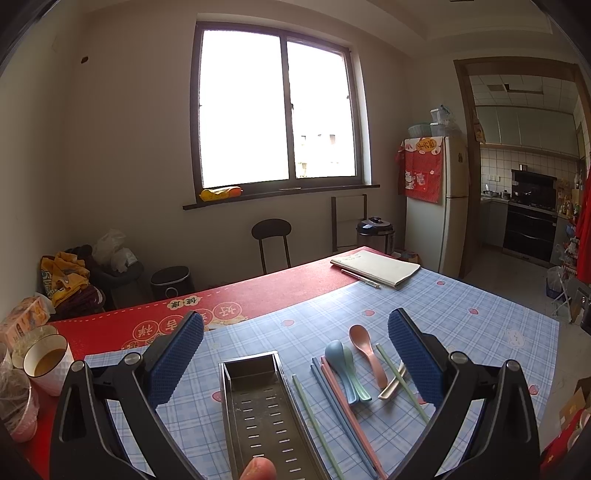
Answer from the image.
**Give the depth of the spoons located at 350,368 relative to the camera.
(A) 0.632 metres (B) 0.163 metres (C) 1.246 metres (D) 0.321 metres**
D

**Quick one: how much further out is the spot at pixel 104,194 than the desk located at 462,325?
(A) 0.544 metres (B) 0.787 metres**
A

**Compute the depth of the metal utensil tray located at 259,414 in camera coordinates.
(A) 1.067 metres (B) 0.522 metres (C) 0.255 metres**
C

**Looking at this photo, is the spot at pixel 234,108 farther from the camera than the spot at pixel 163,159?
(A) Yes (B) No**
A

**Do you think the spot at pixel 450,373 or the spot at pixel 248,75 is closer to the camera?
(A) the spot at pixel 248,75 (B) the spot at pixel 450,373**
B

